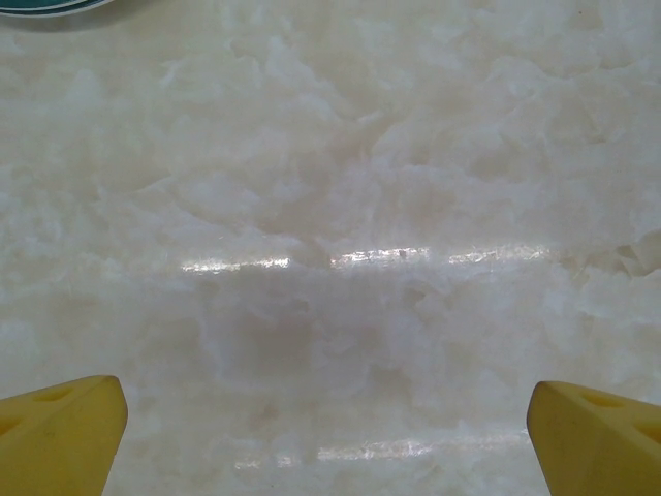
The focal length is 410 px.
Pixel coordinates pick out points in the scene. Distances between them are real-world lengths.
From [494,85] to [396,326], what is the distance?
0.154m

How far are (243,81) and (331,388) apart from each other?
0.187 meters

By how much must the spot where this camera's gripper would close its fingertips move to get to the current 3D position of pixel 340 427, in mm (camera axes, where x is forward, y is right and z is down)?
(150, 9, 71)

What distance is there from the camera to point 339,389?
0.796 feet

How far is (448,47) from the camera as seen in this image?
0.237 metres

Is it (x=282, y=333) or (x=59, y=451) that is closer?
(x=59, y=451)

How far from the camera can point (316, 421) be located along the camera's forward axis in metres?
0.243

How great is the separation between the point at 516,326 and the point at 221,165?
0.658ft

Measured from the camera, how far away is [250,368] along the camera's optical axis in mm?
240

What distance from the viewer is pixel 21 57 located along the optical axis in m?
0.229

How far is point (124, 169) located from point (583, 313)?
28.7 centimetres

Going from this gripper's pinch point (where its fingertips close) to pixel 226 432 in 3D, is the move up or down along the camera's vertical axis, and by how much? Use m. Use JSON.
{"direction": "down", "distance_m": 0.074}

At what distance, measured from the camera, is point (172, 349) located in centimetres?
23.8

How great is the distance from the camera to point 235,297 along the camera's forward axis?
239 mm

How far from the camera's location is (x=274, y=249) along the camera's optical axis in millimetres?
238

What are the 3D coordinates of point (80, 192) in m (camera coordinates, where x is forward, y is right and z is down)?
(0.233, -0.141, -0.034)

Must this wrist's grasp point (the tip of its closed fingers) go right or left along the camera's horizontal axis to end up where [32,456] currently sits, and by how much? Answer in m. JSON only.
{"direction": "left", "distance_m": 0.049}

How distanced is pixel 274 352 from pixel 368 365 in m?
0.056

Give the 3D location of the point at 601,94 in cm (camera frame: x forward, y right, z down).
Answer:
(24.2, 16.7, -9.4)

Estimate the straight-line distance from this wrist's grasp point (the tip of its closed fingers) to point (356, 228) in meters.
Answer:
0.155

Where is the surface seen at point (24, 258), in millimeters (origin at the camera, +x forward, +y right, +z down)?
(234, -174, 4)

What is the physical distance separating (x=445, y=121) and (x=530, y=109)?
0.052 meters

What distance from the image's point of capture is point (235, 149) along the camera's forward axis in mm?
235

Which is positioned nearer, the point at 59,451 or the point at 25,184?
the point at 59,451
